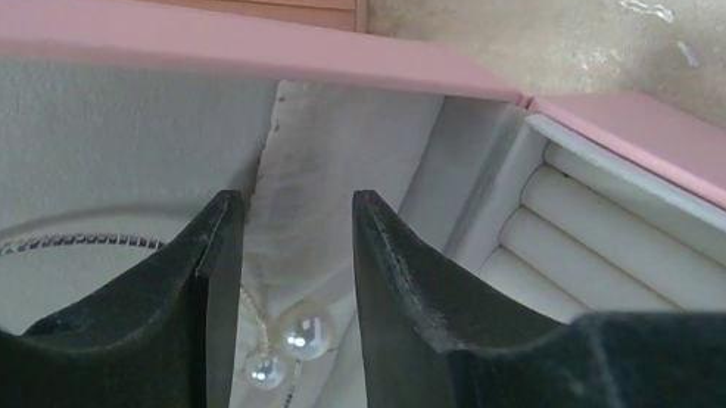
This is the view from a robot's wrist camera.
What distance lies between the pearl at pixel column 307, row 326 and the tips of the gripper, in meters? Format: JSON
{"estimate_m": 0.041}

